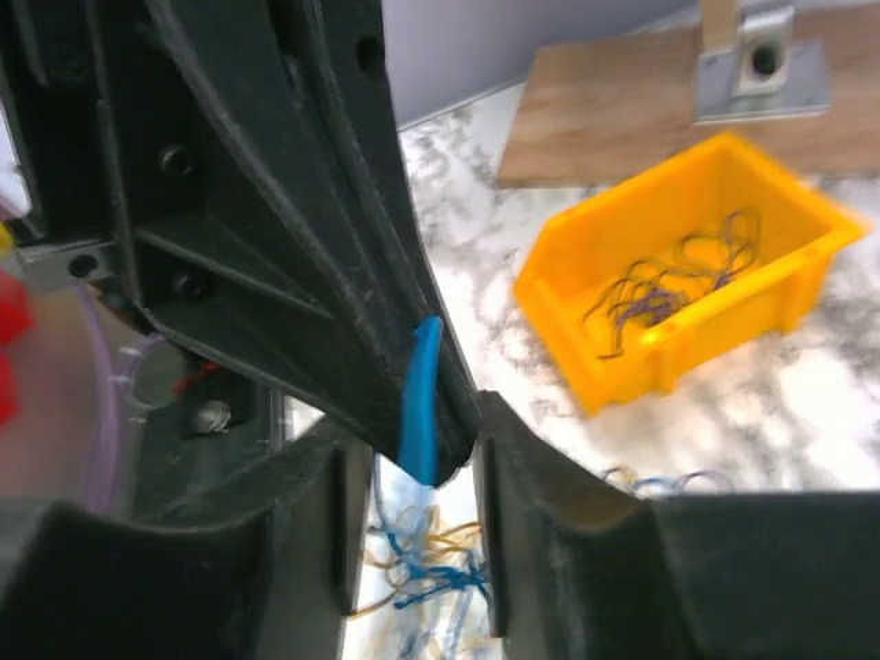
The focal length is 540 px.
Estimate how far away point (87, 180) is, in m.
0.117
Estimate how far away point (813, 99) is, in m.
0.439
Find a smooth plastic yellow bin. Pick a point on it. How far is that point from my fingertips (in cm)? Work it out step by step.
Where the fingertips would meet: pixel (421, 404), depth ≈ 14.9 cm
Smooth plastic yellow bin: pixel (630, 223), depth ≈ 38.3 cm
Forward = object depth - fingertip depth = 38.3 - 14.9 = 23.4 cm
Right of the fingertips ≈ 13.9 cm
Down from the fingertips ≈ -9.8 cm
Straight-line distance = √(forward² + right² + down²) = √(23.4² + 13.9² + (-9.8)²) = 28.9 cm
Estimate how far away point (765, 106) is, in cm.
45.0
